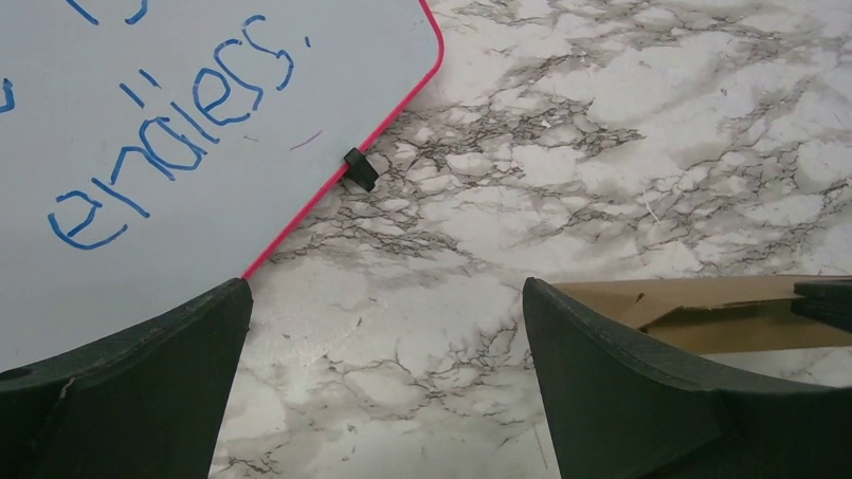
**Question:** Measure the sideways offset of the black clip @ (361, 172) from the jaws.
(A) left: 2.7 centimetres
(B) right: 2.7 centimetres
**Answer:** (A) left: 2.7 centimetres

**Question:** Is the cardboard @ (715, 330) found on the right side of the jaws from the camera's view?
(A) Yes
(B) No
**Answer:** (A) Yes

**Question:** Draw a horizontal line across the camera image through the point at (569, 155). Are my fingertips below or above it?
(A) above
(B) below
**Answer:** (B) below

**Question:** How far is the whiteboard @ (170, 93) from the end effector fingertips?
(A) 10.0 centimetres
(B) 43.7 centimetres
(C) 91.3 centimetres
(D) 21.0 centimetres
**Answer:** (D) 21.0 centimetres

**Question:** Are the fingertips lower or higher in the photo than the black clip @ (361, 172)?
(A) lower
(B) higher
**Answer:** (A) lower

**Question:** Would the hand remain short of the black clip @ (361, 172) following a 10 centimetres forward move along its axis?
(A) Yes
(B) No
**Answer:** (A) Yes

